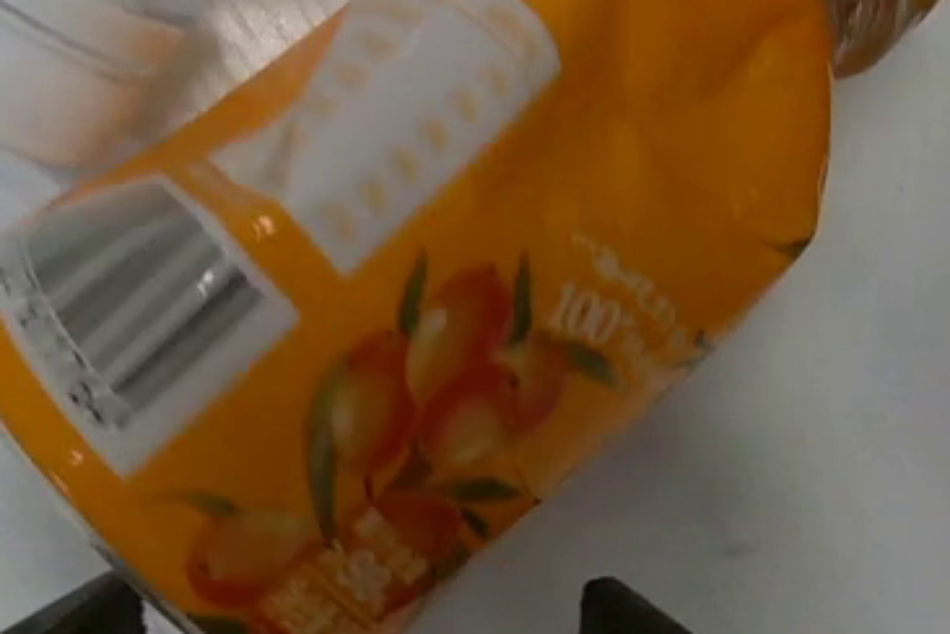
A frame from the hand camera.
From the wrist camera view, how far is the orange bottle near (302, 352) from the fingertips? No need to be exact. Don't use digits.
seven centimetres
